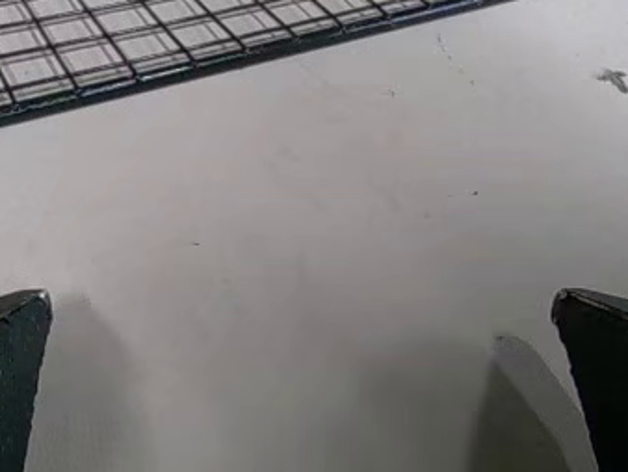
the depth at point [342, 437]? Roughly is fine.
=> 10 cm.
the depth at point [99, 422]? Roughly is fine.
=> 10 cm.
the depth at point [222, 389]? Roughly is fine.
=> 10 cm.
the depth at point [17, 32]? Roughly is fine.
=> 15 cm.
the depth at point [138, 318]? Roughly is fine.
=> 11 cm.
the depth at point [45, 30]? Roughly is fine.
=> 15 cm.
